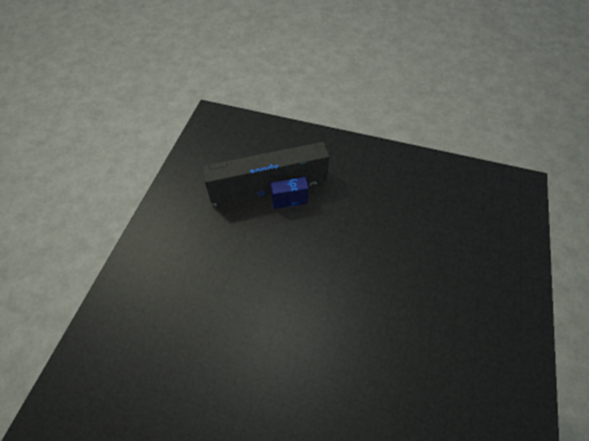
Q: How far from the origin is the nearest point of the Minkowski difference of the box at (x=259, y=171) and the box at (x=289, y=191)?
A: 0.8 centimetres.
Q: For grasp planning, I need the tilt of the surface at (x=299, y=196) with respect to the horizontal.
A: 90°.
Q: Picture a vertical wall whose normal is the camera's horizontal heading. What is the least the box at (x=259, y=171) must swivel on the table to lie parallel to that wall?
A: 15°.
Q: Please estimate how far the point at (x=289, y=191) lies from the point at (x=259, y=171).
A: 5.2 centimetres.
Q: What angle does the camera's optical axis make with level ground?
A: 59°.
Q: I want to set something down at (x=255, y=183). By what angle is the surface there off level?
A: 90°.
